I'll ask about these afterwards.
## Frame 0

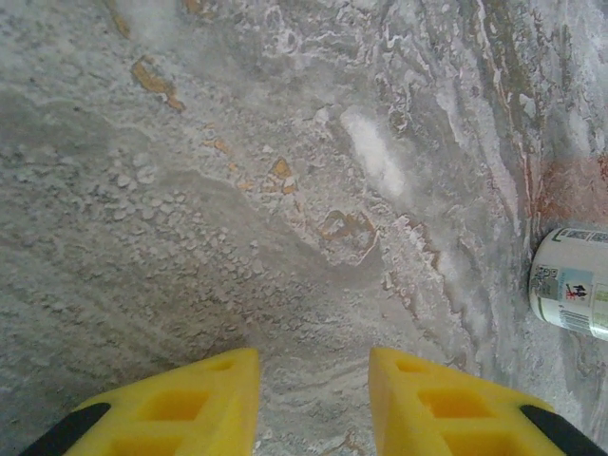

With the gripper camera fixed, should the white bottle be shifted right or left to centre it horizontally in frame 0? left
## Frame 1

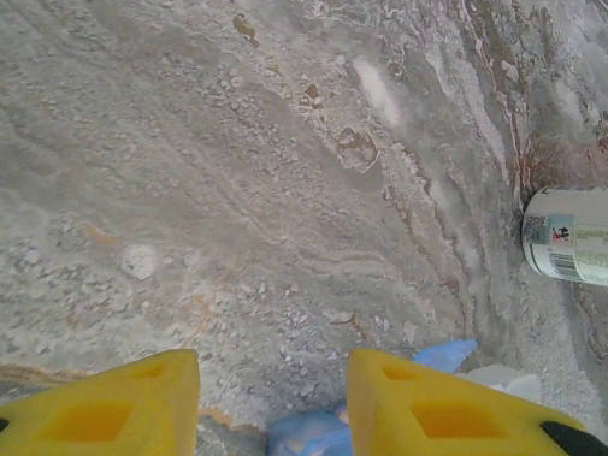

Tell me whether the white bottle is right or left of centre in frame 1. right
